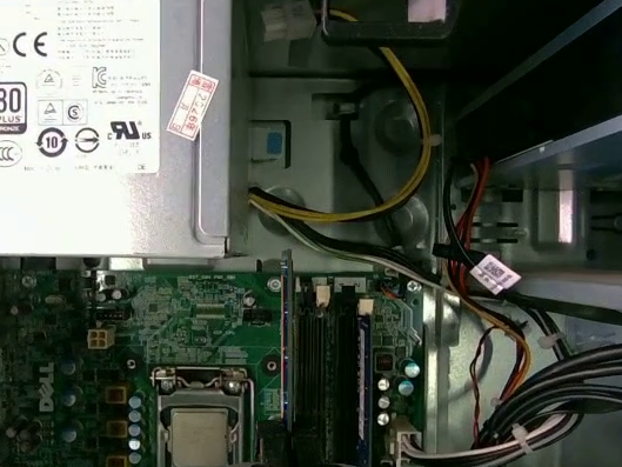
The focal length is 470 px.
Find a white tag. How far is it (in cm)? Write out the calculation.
Pixel: (490, 272)
Opposite edges: (481, 262), (509, 287)
Apparent size = √((509 − 481)² + (287 − 262)²) = 38 px
Actual size ≈ 1.3 cm
Distance from the camera = focal length × actual size ÷ apparent size = 470 × 1.3 ÷ 38 = 16.1 cm
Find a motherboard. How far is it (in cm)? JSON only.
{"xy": [116, 380], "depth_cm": 24.7}
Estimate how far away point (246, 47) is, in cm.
18.6
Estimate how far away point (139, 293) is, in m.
0.25
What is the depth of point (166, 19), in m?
0.11
